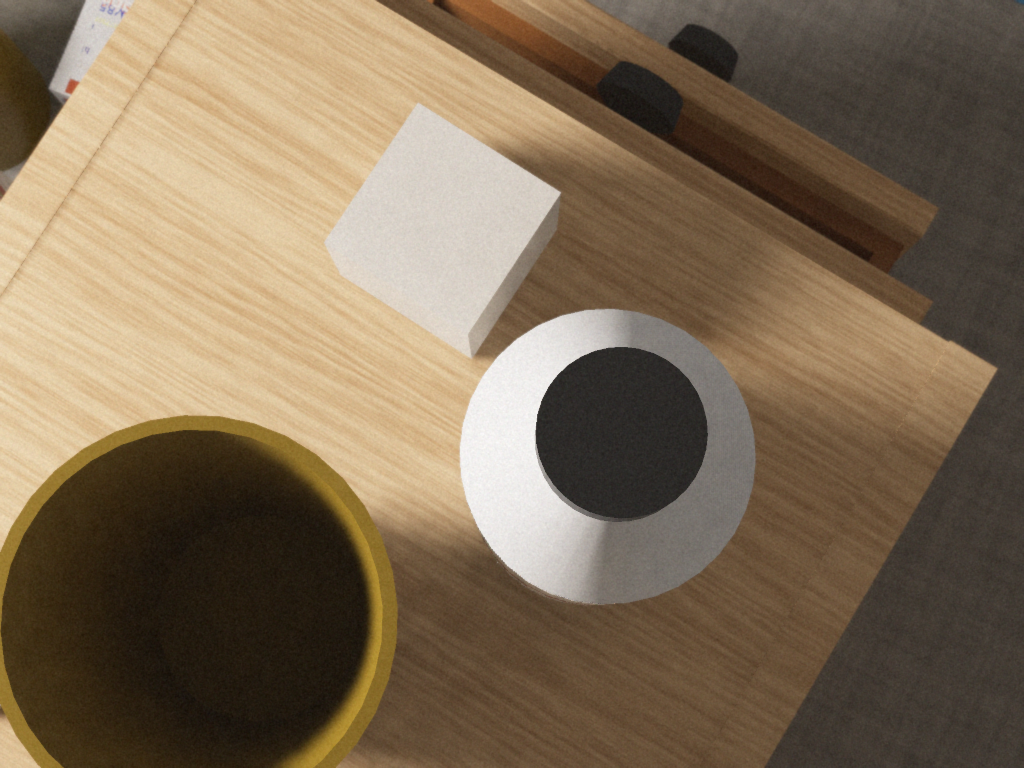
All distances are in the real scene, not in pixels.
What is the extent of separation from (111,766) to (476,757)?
0.361ft

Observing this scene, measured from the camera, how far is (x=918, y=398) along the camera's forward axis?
0.45 meters

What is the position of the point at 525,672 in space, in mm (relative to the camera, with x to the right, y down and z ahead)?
(3, 73, 444)

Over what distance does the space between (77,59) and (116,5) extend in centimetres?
3.1

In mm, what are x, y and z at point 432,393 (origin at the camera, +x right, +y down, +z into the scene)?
(-21, 2, 453)

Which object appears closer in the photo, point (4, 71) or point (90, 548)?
point (90, 548)

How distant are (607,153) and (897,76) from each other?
44.9cm

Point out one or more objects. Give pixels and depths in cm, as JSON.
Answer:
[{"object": "cup", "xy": [194, 604], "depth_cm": 44.3}]

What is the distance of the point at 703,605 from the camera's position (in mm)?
446

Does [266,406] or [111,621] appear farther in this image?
[266,406]

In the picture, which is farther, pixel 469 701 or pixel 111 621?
pixel 469 701

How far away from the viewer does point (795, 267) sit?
1.501 feet

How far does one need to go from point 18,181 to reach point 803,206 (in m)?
0.29

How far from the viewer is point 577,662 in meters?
0.45

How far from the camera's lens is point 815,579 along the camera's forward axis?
0.45 m

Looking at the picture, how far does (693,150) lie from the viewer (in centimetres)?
63.3

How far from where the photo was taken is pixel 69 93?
80.1cm

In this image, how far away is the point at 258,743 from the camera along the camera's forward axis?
40.9 centimetres
